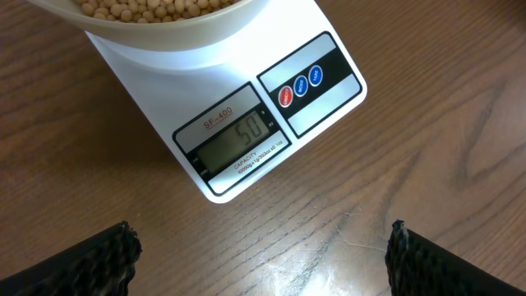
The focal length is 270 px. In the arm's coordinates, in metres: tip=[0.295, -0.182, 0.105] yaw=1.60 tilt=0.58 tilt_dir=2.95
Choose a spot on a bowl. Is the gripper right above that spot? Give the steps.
Bowl: pixel (189, 34)
Spot straight below the gripper: (243, 208)
Error right in the image ≈ -0.031 m
Error up in the image ≈ 0.084 m
Image right, in the arm's axes = (cos(yaw), sin(yaw)) = (cos(1.60), sin(1.60)) = (-0.029, 1.000)
Image up, in the arm's axes = (-sin(yaw), cos(yaw)) = (-1.000, -0.029)
Move = error right · image right + error up · image up = -0.031 · (-0.029, 1.000) + 0.084 · (-1.000, -0.029) = (-0.083, -0.033) m
Target = tip + move = (0.295, -0.182) + (-0.083, -0.033) = (0.212, -0.215) m
Distance to move = √((-0.083)² + (-0.033)²) = 0.089 m
Lined up (within 0.02 m)? 0.089 ≥ 0.02, so no
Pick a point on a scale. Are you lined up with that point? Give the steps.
Scale: pixel (238, 98)
Spot straight below the gripper: (243, 208)
Error right in the image ≈ -0.006 m
Error up in the image ≈ 0.080 m
Image right, in the arm's axes = (cos(yaw), sin(yaw)) = (cos(1.60), sin(1.60)) = (-0.029, 1.000)
Image up, in the arm's axes = (-sin(yaw), cos(yaw)) = (-1.000, -0.029)
Move = error right · image right + error up · image up = -0.006 · (-0.029, 1.000) + 0.080 · (-1.000, -0.029) = (-0.080, -0.008) m
Target = tip + move = (0.295, -0.182) + (-0.080, -0.008) = (0.215, -0.190) m
Distance to move = √((-0.080)² + (-0.008)²) = 0.080 m
Lined up (within 0.02 m)? 0.080 ≥ 0.02, so no
